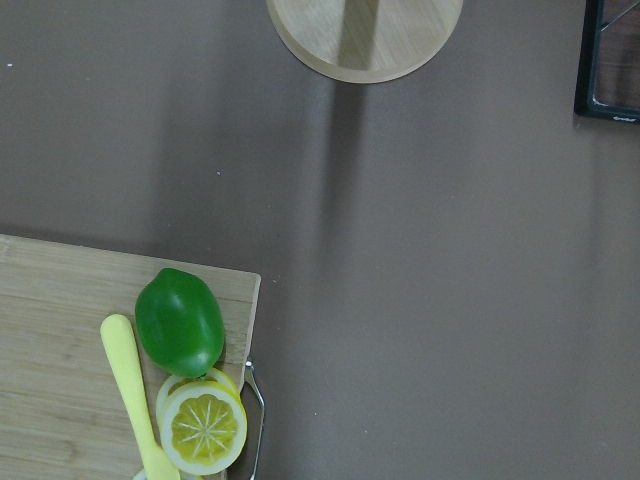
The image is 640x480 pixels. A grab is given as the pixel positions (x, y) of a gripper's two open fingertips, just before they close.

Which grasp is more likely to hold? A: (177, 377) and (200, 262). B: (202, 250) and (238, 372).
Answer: A

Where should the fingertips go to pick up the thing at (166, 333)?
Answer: [[136, 341], [235, 298]]

